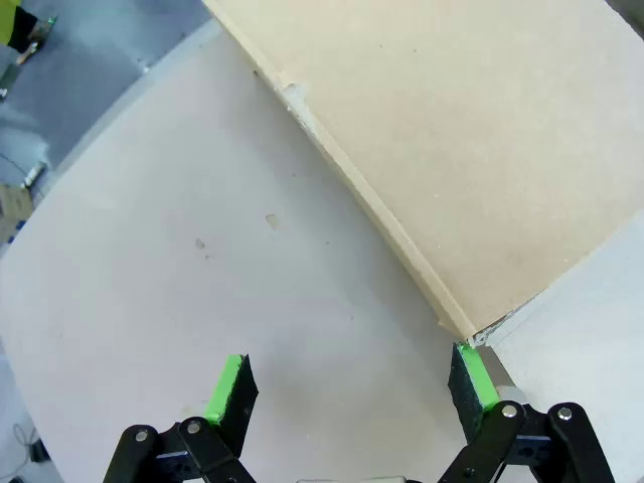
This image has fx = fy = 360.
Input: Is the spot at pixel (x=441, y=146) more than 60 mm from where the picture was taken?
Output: Yes
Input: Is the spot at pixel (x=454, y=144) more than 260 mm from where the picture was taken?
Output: No
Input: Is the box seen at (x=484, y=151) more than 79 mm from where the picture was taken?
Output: Yes
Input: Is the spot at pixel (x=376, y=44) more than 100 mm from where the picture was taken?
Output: Yes
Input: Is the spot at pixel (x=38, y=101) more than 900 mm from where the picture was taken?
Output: Yes
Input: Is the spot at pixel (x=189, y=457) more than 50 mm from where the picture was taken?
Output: Yes
